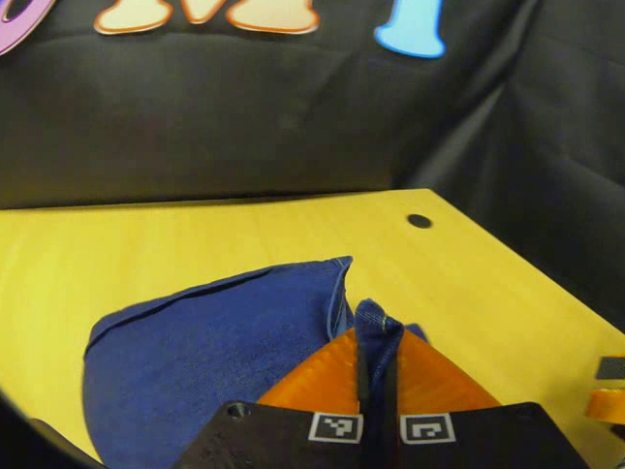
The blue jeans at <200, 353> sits 25.6 cm from the camera.
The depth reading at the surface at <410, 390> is 9.0 cm.
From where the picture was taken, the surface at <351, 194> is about 60.4 cm away.
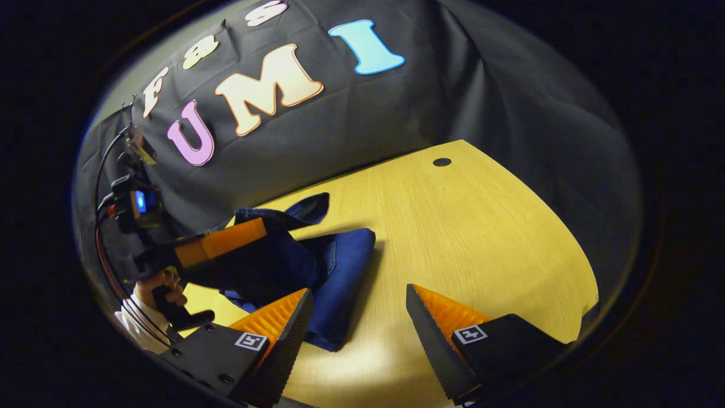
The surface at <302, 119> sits 57.2 cm from the camera.
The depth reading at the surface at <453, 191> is 39.0 cm.
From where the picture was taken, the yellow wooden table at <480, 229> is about 28.0 cm away.
